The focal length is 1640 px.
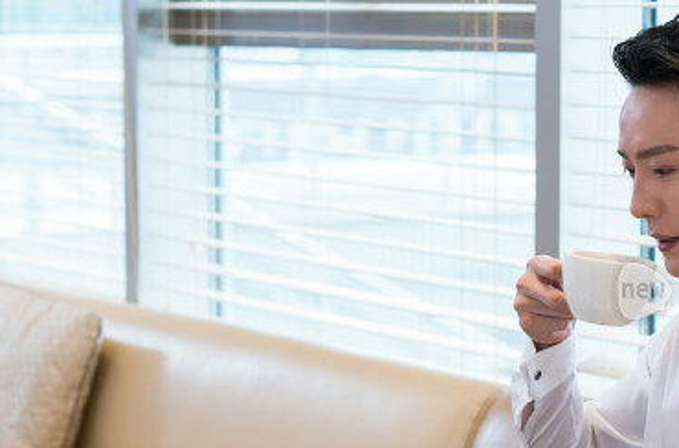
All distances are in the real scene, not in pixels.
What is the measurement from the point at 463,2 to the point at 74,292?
1140mm

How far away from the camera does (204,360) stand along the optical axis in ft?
9.63

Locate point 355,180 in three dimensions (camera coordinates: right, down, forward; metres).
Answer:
(0.03, -0.08, 3.14)

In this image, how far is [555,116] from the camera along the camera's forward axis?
2630 mm

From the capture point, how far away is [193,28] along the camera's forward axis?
3522mm

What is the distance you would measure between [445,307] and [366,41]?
0.53 m

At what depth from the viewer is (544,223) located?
267 centimetres

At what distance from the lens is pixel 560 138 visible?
263cm

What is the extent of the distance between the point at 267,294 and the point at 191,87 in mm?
491

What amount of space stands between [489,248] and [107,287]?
1.25m

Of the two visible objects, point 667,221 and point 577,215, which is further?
point 577,215

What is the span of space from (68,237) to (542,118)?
5.16 ft

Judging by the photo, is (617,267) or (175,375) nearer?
(617,267)

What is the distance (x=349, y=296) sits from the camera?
3.15 metres

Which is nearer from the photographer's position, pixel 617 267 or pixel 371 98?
pixel 617 267

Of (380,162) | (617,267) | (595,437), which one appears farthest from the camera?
(380,162)

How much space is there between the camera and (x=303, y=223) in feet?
10.7

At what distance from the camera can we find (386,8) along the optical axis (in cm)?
302

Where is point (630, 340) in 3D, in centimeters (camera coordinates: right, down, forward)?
(45, 18, 256)

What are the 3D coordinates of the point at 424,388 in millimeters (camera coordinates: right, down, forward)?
(132, 255, 2536)

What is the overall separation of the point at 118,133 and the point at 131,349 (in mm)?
718

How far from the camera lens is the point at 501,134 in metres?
2.81

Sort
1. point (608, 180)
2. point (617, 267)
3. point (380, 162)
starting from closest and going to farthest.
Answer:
1. point (617, 267)
2. point (608, 180)
3. point (380, 162)
